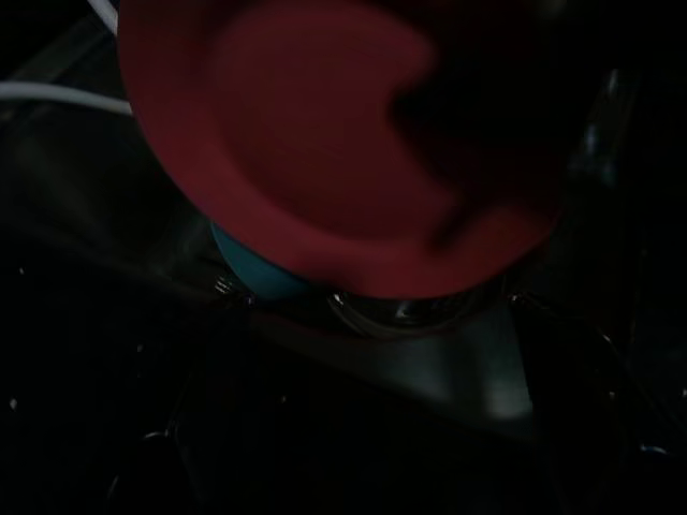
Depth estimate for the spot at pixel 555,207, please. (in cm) It's roughly 18.4 cm from the lens.
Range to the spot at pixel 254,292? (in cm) The spot at pixel 254,292 sits about 30.7 cm away.
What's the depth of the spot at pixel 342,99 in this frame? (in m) It's about 0.185 m away.
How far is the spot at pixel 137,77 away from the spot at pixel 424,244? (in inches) They're about 6.4 in apart.
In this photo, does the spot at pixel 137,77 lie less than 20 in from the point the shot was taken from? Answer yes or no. yes
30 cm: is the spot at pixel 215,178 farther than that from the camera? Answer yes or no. no
